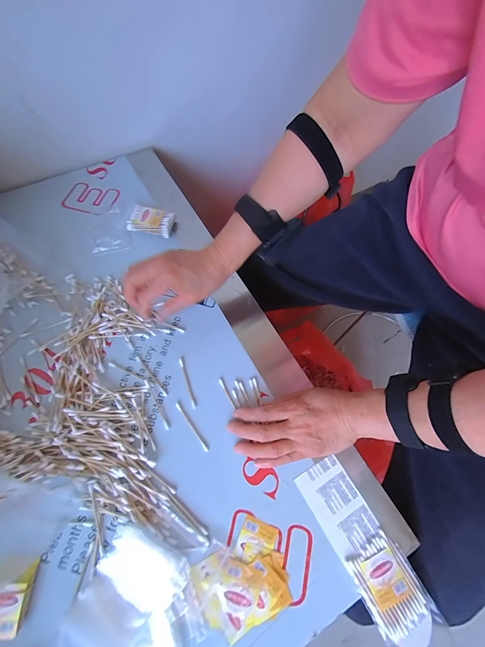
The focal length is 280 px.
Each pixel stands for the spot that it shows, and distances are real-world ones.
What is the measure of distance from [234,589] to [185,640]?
2.40 inches

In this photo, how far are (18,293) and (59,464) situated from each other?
258 millimetres

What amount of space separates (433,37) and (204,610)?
0.520 m

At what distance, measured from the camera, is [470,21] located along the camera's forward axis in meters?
0.176

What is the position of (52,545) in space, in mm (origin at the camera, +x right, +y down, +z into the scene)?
(-208, 243, 308)

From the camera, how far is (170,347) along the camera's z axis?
0.409 metres

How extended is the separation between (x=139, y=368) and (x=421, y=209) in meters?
0.436

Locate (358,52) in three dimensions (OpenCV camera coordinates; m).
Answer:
(0.093, -0.218, 0.227)

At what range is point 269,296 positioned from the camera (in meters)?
0.599

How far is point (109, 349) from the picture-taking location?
1.324 feet

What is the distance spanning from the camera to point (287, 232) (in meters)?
0.381

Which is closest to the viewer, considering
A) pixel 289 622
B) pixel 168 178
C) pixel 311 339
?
pixel 289 622

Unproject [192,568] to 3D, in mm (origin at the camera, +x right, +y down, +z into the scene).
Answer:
(-54, 263, 304)

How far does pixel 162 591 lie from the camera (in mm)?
285

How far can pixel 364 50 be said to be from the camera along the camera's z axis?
0.222m

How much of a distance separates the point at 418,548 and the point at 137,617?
30.9cm

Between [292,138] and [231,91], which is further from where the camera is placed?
[231,91]

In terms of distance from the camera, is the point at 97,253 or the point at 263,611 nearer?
the point at 263,611

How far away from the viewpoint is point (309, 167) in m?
0.312

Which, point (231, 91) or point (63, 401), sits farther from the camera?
point (231, 91)

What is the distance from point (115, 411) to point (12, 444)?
0.123m

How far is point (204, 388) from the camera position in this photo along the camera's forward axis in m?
0.386

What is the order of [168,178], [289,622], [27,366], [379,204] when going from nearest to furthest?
[289,622] < [27,366] < [379,204] < [168,178]
